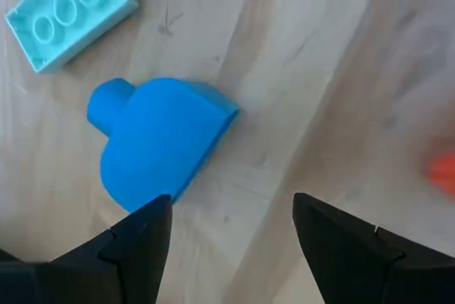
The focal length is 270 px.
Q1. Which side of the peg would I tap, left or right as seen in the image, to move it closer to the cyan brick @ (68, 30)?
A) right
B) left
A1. A

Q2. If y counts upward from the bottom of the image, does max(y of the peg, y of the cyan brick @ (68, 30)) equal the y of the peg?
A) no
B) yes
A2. A

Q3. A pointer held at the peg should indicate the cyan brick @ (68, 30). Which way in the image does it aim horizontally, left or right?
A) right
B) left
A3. B

